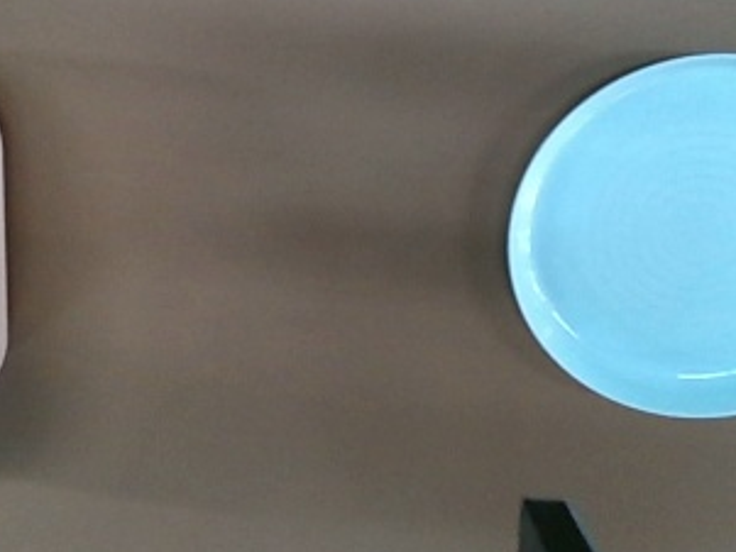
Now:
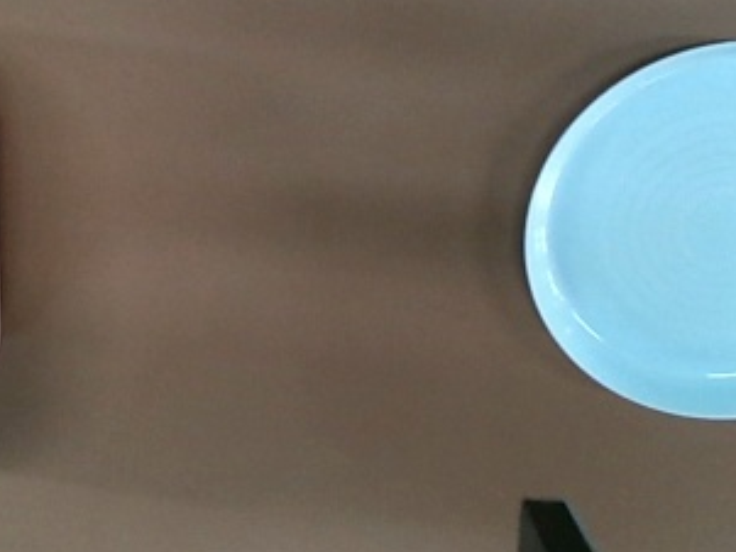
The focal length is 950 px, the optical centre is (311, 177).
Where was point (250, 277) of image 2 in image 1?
[248, 285]
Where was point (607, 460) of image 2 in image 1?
[593, 461]
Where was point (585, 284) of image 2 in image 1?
[567, 289]
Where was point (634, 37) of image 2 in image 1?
[608, 53]
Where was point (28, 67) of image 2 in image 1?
[36, 85]
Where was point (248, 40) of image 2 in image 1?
[244, 58]
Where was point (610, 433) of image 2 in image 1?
[594, 434]
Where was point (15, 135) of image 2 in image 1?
[24, 150]
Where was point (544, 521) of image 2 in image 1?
on the gripper
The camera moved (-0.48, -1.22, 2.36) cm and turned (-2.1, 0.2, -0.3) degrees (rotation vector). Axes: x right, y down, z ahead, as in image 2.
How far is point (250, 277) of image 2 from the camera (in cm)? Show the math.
Match in image 1: (248, 285)
Lens distortion: small
Corrected for the turn = (248, 285) rotated by (2.1, -0.2, 0.3) degrees = (244, 250)
Shift in y = 250 − 277 = -27 px
Pixels from centre = 250 − 177 = 73 px
Depth = (focal length × move down − pixels from centre × move ahead) ÷ shift = (950 × (-1.22) − 73 × 2.36) ÷ (-27) = (-1159 − 172.28) ÷ (-27) = -1331.28 ÷ (-27) = 49.3 cm
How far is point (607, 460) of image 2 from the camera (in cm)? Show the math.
Match in image 1: (593, 461)
Lens distortion: small
Corrected for the turn = (593, 461) rotated by (2.1, -0.2, 0.3) degrees = (585, 425)
Shift in y = 425 − 460 = -35 px
Pixels from centre = 425 − 177 = 248 px
Depth = (focal length × move down − pixels from centre × move ahead) ÷ shift = (950 × (-1.22) − 248 × 2.36) ÷ (-35) = (-1159 − 585.28) ÷ (-35) = -1744.28 ÷ (-35) = 49.8 cm
